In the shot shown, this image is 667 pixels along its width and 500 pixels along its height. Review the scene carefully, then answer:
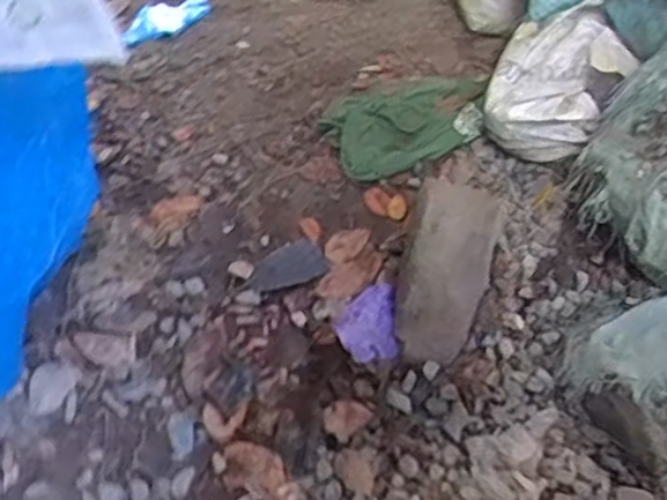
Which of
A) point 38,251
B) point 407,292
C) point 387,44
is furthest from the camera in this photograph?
point 387,44

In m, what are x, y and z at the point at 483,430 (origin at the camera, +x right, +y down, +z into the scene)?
(0.182, 0.218, 1.021)

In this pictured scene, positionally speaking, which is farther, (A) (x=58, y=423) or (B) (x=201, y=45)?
(B) (x=201, y=45)

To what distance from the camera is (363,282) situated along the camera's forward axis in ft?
3.91

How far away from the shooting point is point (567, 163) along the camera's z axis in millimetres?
1185

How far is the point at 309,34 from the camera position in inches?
65.26

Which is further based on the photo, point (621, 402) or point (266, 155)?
point (266, 155)

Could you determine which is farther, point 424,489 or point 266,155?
point 266,155

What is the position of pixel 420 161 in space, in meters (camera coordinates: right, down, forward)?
(0.137, -0.141, 1.332)

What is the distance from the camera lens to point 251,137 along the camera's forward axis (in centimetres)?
143.3

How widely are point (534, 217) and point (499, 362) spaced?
0.711ft

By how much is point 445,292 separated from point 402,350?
9.5 cm

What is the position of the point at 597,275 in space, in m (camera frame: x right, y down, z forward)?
(0.335, 0.032, 1.070)

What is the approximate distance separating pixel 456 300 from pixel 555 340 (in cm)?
13.5

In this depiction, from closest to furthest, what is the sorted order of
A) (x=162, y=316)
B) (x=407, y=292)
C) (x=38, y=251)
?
(x=38, y=251), (x=407, y=292), (x=162, y=316)

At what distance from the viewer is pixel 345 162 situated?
136.7cm

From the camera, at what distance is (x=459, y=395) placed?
105.6cm

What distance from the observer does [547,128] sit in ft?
3.94

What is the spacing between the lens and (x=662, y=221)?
95.6cm

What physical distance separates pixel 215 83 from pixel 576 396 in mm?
889

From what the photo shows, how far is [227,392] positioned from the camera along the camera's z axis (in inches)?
43.67

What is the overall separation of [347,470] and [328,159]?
1.805 feet

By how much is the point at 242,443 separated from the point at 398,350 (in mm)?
228
